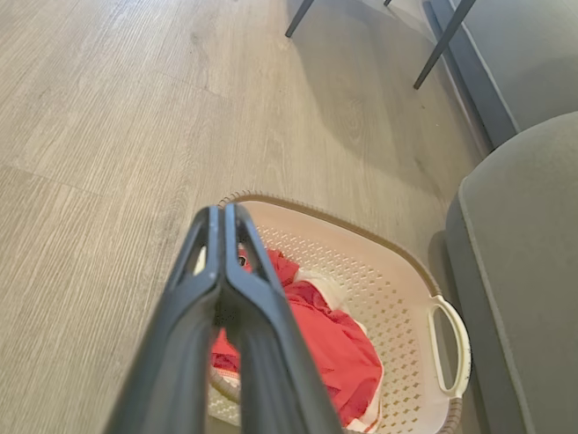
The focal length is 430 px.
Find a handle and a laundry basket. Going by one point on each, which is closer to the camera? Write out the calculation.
Handle: pixel (441, 305), depth ≈ 48.1 cm
Laundry basket: pixel (394, 300), depth ≈ 53.5 cm
Comparison: 48.1 < 53.5
Closer to the camera: handle
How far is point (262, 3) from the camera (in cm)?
113.9
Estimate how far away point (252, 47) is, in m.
0.983
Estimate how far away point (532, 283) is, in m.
0.529
